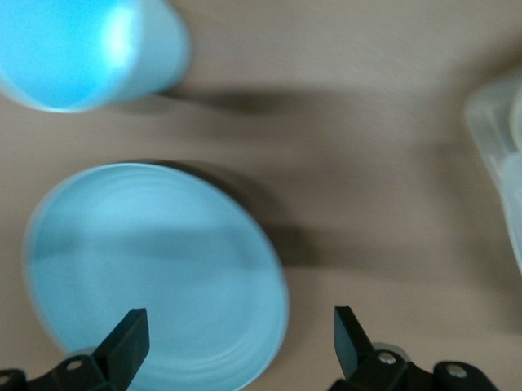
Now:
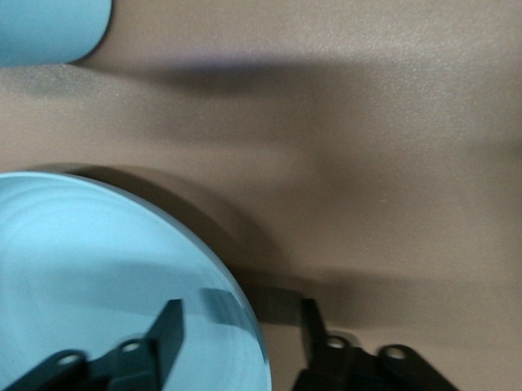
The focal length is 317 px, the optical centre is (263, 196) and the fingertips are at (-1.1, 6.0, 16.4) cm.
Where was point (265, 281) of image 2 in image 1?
[284, 236]
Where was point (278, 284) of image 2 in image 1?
[291, 238]
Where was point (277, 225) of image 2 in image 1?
[289, 198]
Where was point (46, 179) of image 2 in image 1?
[138, 169]
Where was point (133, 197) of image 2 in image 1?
[195, 178]
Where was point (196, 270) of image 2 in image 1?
[235, 228]
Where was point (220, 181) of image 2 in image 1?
[251, 169]
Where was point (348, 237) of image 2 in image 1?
[336, 206]
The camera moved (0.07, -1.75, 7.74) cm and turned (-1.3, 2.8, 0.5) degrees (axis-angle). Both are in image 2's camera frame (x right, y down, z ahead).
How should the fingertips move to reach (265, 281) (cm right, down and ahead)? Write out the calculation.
Match in image 1: (284, 236)
Lens distortion: small
Corrected for the turn = (284, 236) rotated by (1.3, -2.8, -0.5) degrees = (269, 229)
Shift in y = 229 − 281 = -52 px
Pixels from centre = 229 − 196 = 33 px
Depth = (focal length × move down − pixels from centre × move ahead) / shift = (317 × (-1.75) − 33 × 7.74) / (-52) = (-554.75 − 255.42) / (-52) = -810.17 / (-52) = 15.6 cm
Right of the camera = (x − centre x) × depth / focal length = (265 − 263) × 15.6 / 317 = 0.1 cm
Down from the camera = (y − centre y) × depth / focal length = (281 − 196) × 15.6 / 317 = 4.2 cm
Offset = (right, down, depth) − fingertips = (0.1, 4.2, 15.6) − (-1.1, 6.0, 16.4) = (1.2, -1.8, -0.8) cm
Between the fingers? no
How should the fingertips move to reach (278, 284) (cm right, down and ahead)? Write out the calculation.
Match in image 1: (291, 238)
Lens distortion: small
Corrected for the turn = (291, 238) rotated by (1.3, -2.8, -0.5) degrees = (276, 230)
Shift in y = 230 − 284 = -54 px
Pixels from centre = 230 − 196 = 34 px
Depth = (focal length × move down − pixels from centre × move ahead) / shift = (317 × (-1.75) − 34 × 7.74) / (-54) = (-554.75 − 263.16) / (-54) = -817.91 / (-54) = 15.1 cm
Right of the camera = (x − centre x) × depth / focal length = (278 − 263) × 15.1 / 317 = 0.7 cm
Down from the camera = (y − centre y) × depth / focal length = (284 − 196) × 15.1 / 317 = 4.2 cm
Offset = (right, down, depth) − fingertips = (0.7, 4.2, 15.1) − (-1.1, 6.0, 16.4) = (1.8, -1.8, -1.3) cm
Between the fingers? no
